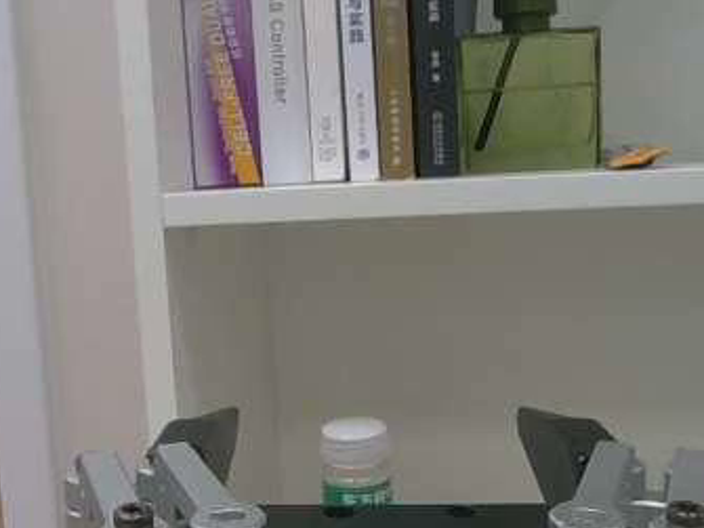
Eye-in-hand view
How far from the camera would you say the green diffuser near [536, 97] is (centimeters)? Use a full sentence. Judging by eye, the green diffuser near [536, 97] is 52.6 centimetres from the camera.
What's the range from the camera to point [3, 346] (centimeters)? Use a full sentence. The distance from the camera to point [3, 346] is 72.7 centimetres.
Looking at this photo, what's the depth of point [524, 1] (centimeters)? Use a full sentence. From the lens, point [524, 1] is about 51.9 centimetres away.
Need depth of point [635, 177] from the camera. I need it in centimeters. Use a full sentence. The distance from the camera to point [635, 177] comes out to 41.7 centimetres.
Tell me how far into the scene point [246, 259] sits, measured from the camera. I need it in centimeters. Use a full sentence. From where the picture was taken, point [246, 259] is about 62.2 centimetres away.
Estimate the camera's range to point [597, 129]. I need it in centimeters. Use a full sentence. Judging by eye, point [597, 129] is 52.9 centimetres from the camera.
